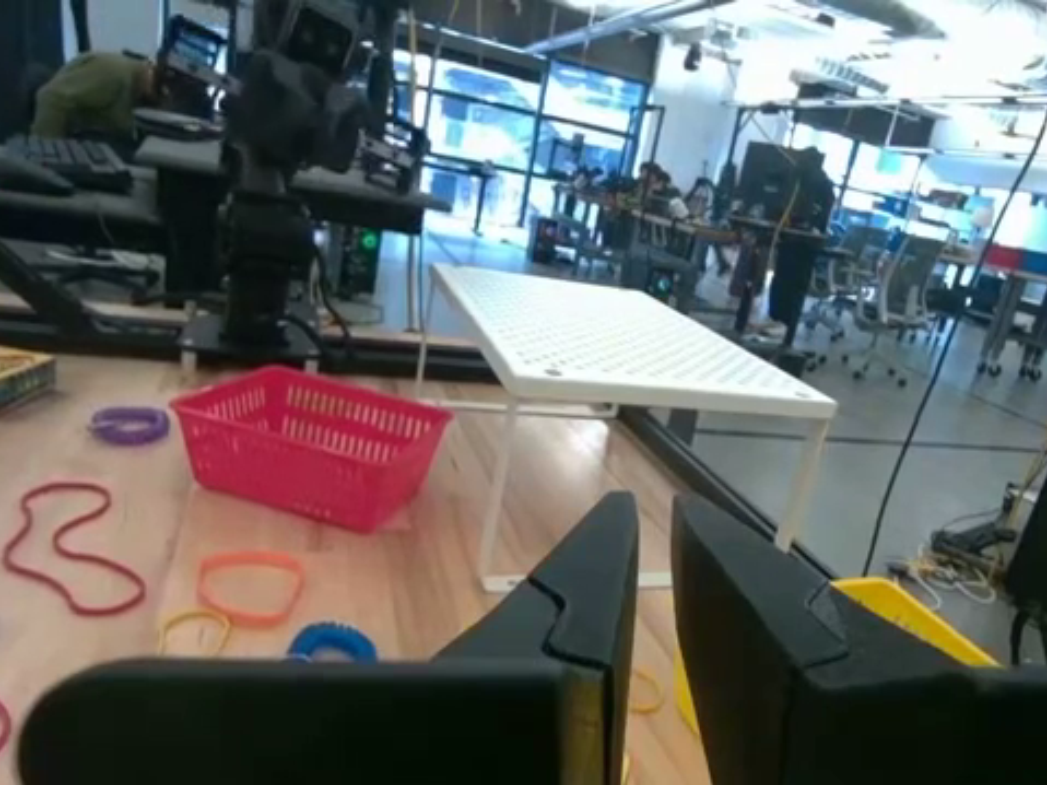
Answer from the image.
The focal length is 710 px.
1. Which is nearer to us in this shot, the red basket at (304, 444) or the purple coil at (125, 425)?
red basket
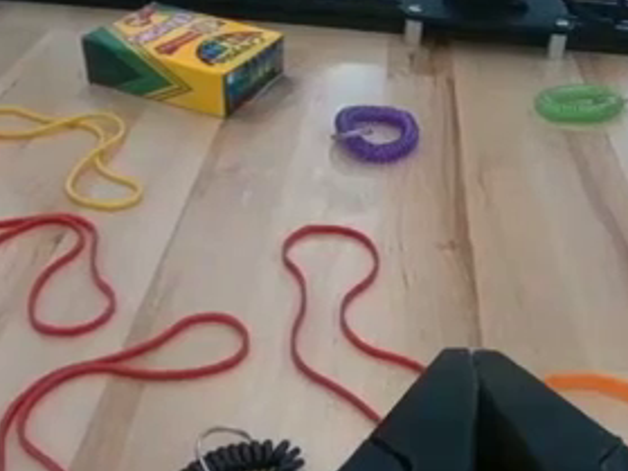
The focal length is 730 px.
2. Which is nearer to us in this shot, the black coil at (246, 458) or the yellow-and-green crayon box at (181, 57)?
black coil
